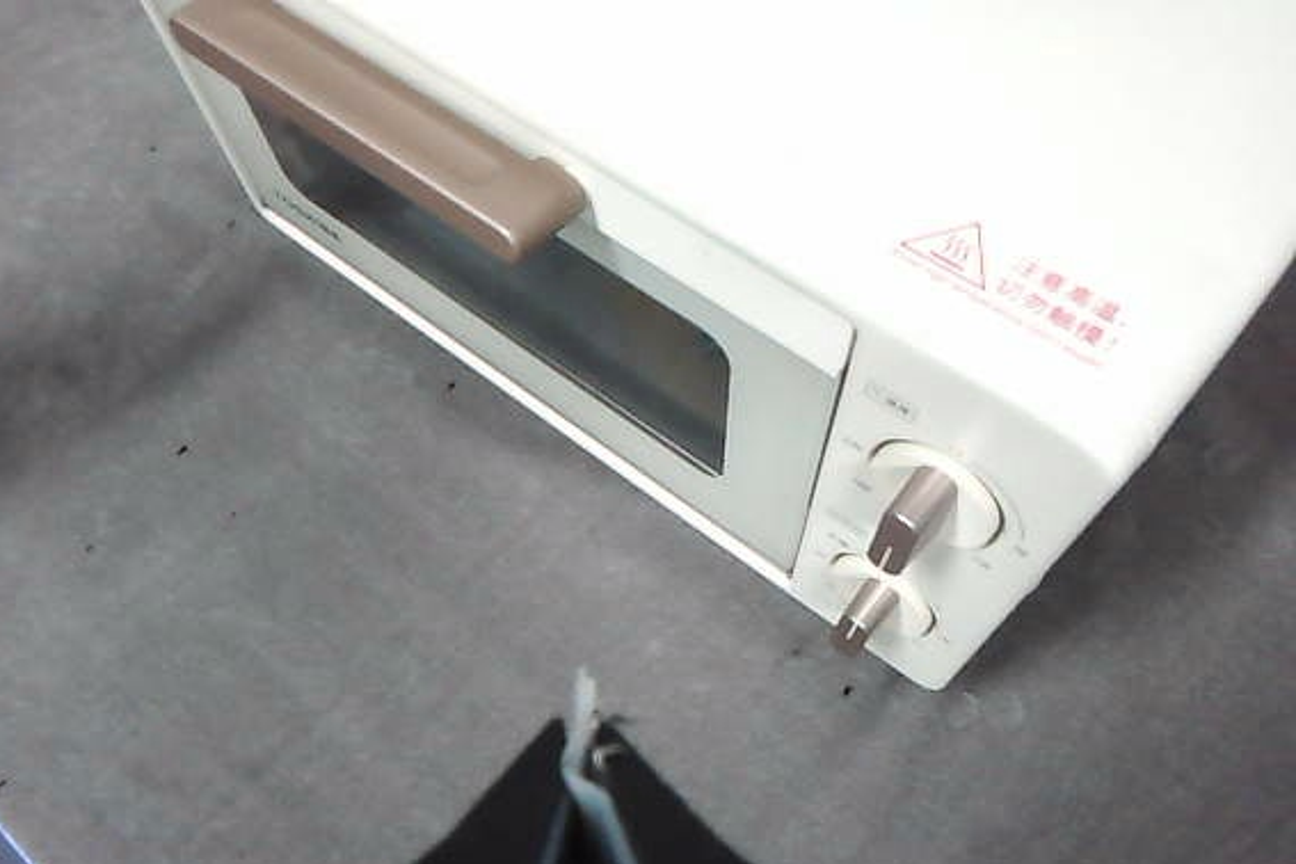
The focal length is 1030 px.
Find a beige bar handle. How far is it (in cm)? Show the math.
Location: (506, 200)
Edge pixels: (349, 159), (396, 81)
Apparent size = sqrt((396 - 349)^2 + (159 - 81)^2) = 91 px
Actual size ≈ 2.4 cm
Depth = focal length * actual size / apparent size = 1030 * 2.4 / 91 = 27.2 cm
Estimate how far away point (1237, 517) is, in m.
0.408
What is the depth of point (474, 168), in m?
0.258
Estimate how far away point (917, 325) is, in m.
0.221
